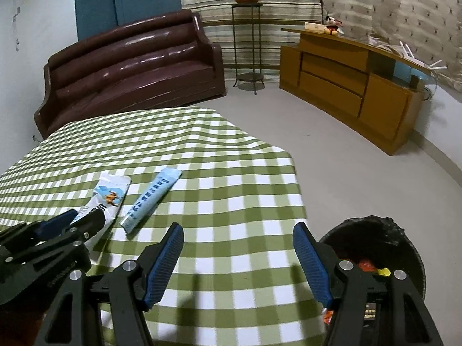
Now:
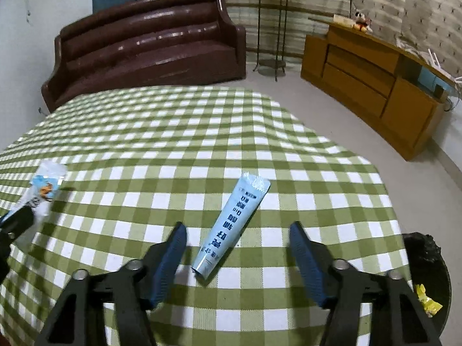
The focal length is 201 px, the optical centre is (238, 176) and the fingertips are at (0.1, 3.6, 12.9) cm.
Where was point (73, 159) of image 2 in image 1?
[62, 171]
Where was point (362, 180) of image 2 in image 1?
[267, 164]
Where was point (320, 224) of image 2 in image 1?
[214, 198]
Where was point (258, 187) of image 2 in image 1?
[171, 175]
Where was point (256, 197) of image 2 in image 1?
[168, 181]
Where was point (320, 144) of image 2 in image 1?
[243, 142]
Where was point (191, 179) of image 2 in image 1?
[133, 175]
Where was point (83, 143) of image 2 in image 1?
[71, 160]
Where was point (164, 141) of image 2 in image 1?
[125, 153]
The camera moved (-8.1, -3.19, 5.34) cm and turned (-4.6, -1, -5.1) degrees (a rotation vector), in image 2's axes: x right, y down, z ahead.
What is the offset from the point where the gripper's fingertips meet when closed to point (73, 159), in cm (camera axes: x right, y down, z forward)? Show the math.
Match in image 1: (62, 171)
Lens distortion: too large to triangulate
Depth by eye: about 19.2 cm
Right of the camera: about -21.3 cm
Down from the camera: about -2.2 cm
From the fingertips = (right, down, depth) - fingertips = (-21.3, -2.2, 19.2) - (0.1, 3.6, 12.9) = (-21.4, -5.8, 6.3) cm
Between the fingers? no
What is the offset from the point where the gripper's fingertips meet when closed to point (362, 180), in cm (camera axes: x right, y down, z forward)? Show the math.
Match in image 1: (267, 164)
Lens distortion: too large to triangulate
Depth by eye: about 16.4 cm
Right of the camera: about 11.7 cm
Down from the camera: about 0.4 cm
From the fingertips = (right, down, depth) - fingertips = (11.7, 0.4, 16.4) - (0.1, 3.6, 12.9) = (11.6, -3.2, 3.5) cm
Between the fingers? no
